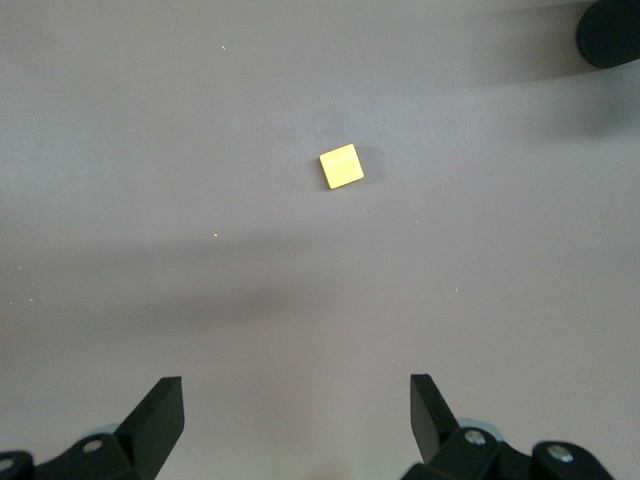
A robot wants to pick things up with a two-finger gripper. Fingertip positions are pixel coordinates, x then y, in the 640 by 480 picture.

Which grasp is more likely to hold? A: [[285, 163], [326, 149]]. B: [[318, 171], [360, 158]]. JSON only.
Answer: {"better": "B", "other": "finger_hits_object"}

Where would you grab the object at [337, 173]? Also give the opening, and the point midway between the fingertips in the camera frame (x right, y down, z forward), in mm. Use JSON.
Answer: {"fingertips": [[318, 175], [362, 158]], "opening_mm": 70, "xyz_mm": [27, -111, 578]}

